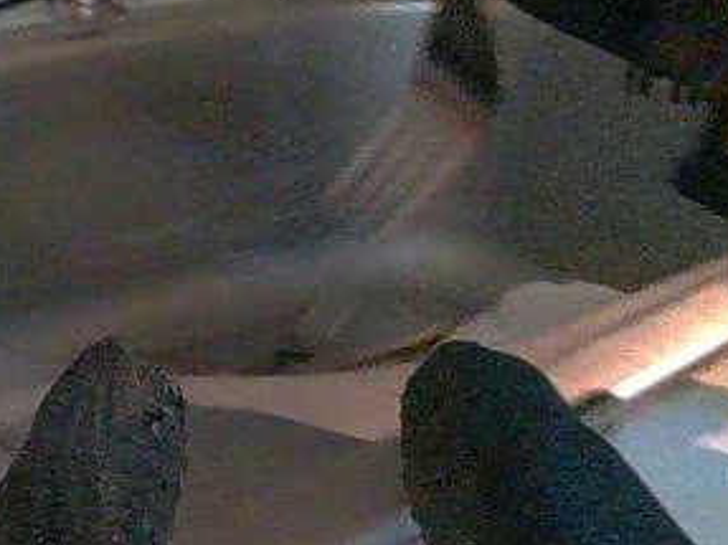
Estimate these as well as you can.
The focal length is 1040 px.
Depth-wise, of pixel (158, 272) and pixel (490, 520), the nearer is pixel (490, 520).
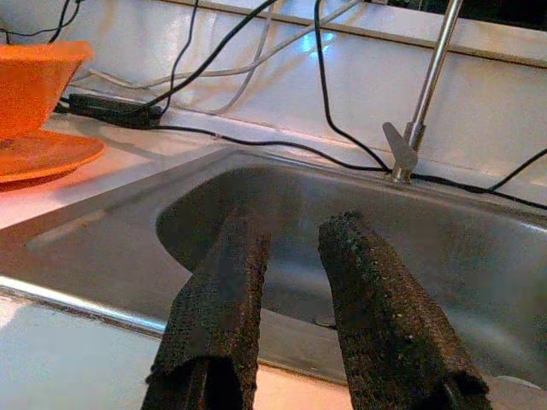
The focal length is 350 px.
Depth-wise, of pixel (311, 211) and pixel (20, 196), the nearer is pixel (20, 196).
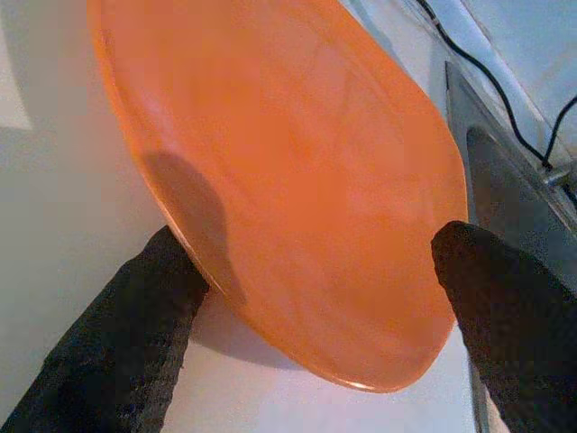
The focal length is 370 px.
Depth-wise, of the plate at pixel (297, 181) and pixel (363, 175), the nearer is the plate at pixel (297, 181).
